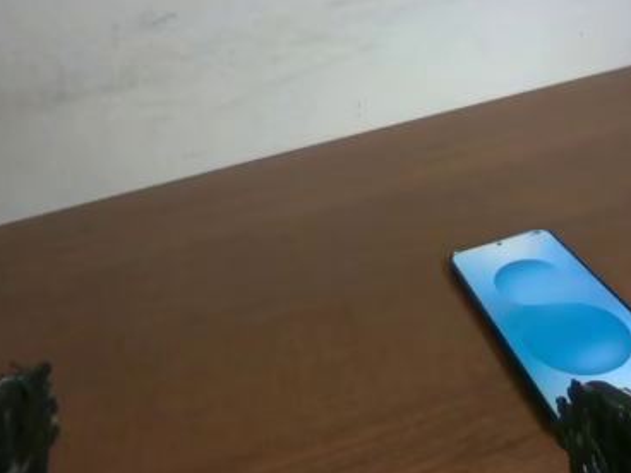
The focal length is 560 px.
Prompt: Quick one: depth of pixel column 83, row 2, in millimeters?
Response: 524 millimeters

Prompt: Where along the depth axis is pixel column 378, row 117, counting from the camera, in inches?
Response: 24.7 inches

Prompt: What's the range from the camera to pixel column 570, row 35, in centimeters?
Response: 61.3 centimeters

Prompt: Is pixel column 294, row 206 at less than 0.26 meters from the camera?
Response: Nope

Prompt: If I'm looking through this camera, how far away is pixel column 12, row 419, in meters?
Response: 0.086 meters

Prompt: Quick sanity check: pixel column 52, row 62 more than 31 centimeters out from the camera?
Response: Yep

